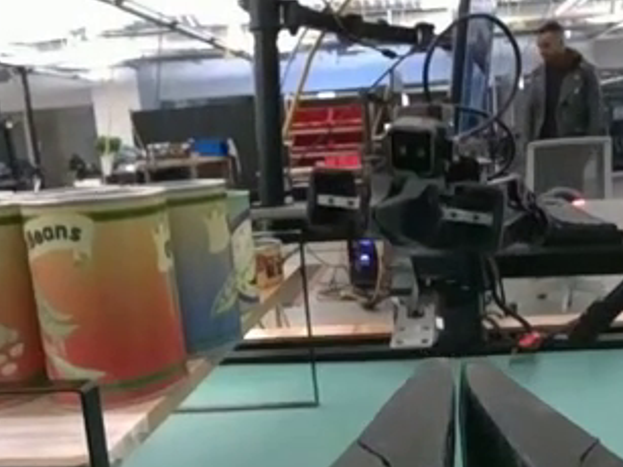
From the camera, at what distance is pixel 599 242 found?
41.71 inches

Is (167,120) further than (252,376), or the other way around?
(167,120)

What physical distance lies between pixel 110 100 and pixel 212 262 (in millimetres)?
4975

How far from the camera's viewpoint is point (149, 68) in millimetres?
5012

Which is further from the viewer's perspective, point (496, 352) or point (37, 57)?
point (37, 57)

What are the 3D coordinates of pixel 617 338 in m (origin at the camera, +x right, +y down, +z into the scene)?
(0.358, 0.122, 0.724)

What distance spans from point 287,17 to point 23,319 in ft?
3.264

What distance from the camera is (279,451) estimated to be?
0.573 metres

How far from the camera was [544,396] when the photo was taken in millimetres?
614

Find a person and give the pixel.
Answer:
(561,84)

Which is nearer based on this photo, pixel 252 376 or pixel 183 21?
pixel 252 376

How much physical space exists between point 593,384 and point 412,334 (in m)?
0.236

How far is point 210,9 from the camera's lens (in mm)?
4895

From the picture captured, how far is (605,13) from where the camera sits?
4222 millimetres

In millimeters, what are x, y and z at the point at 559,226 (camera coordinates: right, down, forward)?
(421, -12, 1075)

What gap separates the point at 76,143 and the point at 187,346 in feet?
15.736

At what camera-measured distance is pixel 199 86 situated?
502.6 cm

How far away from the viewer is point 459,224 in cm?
58.2
